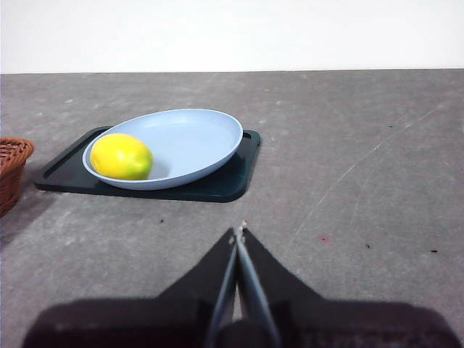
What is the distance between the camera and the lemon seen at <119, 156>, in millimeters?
347 mm.
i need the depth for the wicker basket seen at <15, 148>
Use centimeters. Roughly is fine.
37 cm.
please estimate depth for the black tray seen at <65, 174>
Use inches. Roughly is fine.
16 in.
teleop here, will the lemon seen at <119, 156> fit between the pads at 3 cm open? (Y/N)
N.
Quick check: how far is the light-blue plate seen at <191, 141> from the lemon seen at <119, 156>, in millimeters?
121 mm.
